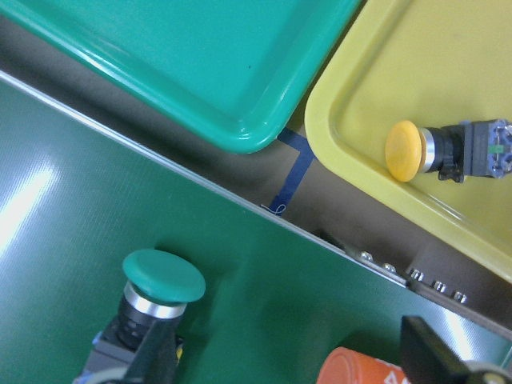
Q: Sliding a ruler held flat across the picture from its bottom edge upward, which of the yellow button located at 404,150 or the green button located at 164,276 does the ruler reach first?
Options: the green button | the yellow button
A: the green button
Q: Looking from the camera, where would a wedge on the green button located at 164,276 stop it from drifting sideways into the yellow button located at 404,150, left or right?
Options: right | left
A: right
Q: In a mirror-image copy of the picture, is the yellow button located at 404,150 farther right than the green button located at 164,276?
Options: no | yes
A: no
